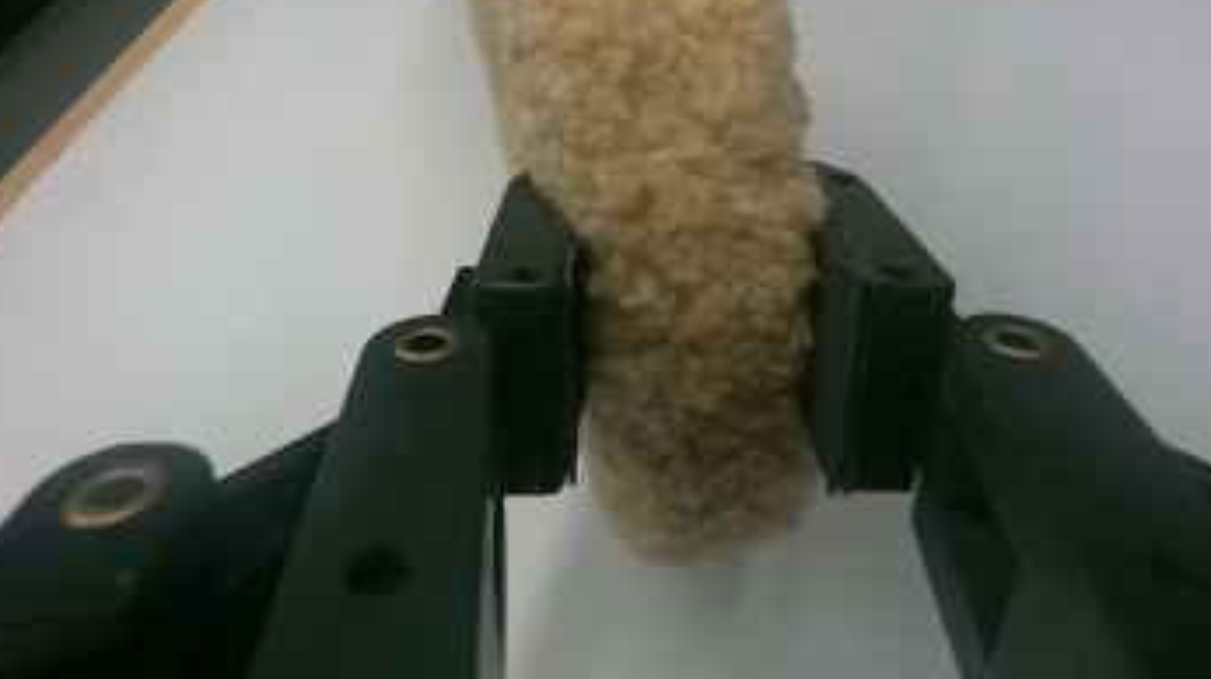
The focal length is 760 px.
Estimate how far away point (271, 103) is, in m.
0.35
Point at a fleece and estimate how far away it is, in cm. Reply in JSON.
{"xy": [663, 173], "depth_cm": 9.2}
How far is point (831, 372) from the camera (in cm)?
9.0
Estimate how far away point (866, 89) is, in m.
0.22
